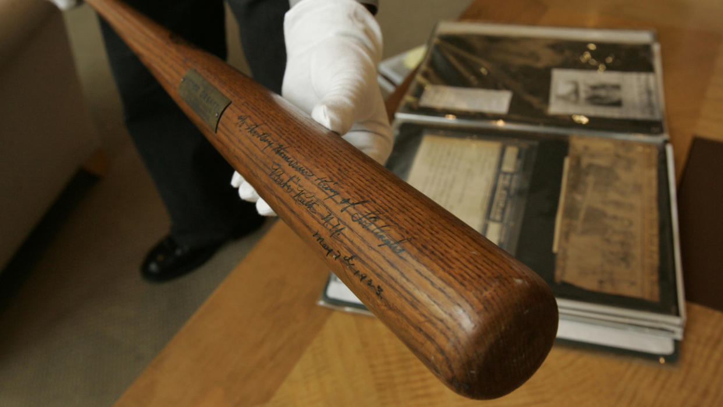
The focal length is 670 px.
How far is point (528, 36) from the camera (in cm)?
113.8
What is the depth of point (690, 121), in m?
0.972
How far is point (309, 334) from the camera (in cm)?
76.6
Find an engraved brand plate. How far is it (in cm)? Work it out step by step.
Position in the image: (202, 98)
Endpoints: (184, 75), (219, 119)
Size in the image = sqrt((219 - 184)^2 + (119 - 75)^2) = 56 px
Physical size ≈ 5.1 cm
Distance = focal length * physical size / size in the image = 670 * 5.1 / 56 = 61.0 cm
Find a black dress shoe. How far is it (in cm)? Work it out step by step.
Position in the image: (174, 259)
Endpoints: (140, 268), (223, 243)
Size in the image = sqrt((223 - 140)^2 + (268 - 243)^2) = 87 px
Physical size ≈ 20.0 cm
Distance = focal length * physical size / size in the image = 670 * 20.0 / 87 = 154.0 cm
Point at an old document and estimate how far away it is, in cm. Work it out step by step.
Position in the image: (609, 218)
Endpoints: (606, 140), (612, 293)
Size in the image = sqrt((612 - 606)^2 + (293 - 140)^2) = 153 px
Physical size ≈ 18.4 cm
Distance = focal length * physical size / size in the image = 670 * 18.4 / 153 = 80.6 cm
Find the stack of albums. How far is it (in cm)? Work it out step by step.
Position in the image: (555, 169)
Endpoints: (445, 21), (676, 354)
Size in the image = sqrt((676 - 445)^2 + (354 - 21)^2) = 405 px
Physical size ≈ 53.7 cm
Distance = focal length * physical size / size in the image = 670 * 53.7 / 405 = 88.8 cm
